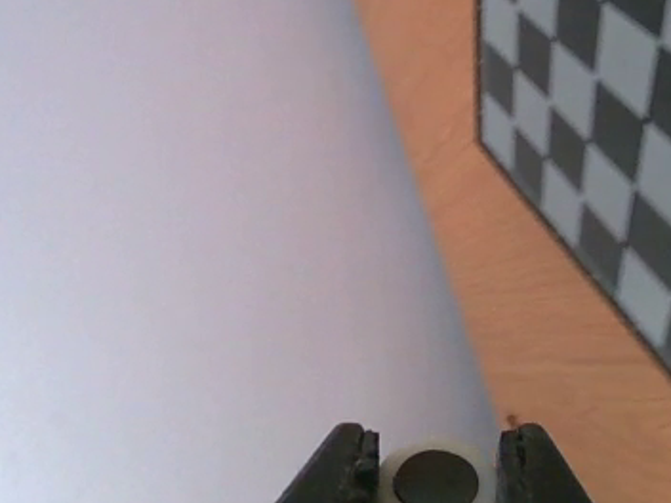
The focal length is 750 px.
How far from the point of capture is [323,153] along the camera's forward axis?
0.69 m

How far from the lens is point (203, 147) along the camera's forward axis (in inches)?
26.69

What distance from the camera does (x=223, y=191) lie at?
26.61 inches

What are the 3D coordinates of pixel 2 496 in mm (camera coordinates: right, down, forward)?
(-261, 193, 642)

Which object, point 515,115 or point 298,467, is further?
point 298,467

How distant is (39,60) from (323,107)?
0.25m

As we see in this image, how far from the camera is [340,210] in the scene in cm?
68.2

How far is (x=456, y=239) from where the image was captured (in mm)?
572

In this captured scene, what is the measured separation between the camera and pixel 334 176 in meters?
0.68

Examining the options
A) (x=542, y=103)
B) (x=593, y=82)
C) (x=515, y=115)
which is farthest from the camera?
(x=515, y=115)

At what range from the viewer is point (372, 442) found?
0.08m

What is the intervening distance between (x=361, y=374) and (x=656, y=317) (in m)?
0.41

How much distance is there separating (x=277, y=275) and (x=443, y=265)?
5.81 inches

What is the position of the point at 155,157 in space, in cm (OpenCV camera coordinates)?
(-15.6, -8.3, 67.4)

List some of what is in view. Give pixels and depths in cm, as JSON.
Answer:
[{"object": "cream-white pawn", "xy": [435, 500], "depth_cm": 9.1}]

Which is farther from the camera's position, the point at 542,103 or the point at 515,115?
the point at 515,115

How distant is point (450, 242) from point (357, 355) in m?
0.14

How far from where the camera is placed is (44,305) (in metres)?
0.66
